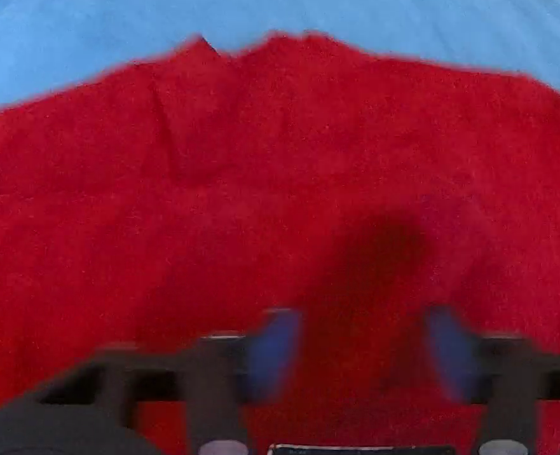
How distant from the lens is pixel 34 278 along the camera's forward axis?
0.598 ft

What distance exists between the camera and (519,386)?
7.4 centimetres

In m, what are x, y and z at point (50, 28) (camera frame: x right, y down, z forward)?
(-0.176, -0.142, 0.299)

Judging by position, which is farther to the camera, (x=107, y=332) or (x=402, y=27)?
(x=402, y=27)

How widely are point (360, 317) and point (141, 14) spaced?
0.264 m

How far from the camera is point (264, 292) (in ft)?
0.601

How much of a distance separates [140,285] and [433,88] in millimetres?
196

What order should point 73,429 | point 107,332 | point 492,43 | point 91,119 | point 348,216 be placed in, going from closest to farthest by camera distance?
point 73,429
point 107,332
point 348,216
point 91,119
point 492,43

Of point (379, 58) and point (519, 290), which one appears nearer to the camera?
point (519, 290)

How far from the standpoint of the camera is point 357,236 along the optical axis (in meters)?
0.196

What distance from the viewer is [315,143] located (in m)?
0.231

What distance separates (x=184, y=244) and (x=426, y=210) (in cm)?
10.7

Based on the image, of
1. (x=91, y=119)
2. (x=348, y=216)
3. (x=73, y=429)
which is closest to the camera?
(x=73, y=429)

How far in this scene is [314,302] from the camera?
0.593 feet

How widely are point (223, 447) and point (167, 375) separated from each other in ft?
0.095

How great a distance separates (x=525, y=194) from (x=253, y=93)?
15.4 centimetres

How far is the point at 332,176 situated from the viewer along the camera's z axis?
0.715 feet

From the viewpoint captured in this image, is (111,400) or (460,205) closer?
(111,400)

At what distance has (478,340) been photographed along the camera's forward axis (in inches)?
3.95

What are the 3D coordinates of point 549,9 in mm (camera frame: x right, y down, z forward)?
(240, -203, 348)

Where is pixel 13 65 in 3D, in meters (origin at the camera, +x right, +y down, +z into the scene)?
(-0.187, -0.105, 0.273)

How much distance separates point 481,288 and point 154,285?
0.134 metres

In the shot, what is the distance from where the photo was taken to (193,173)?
0.217 meters
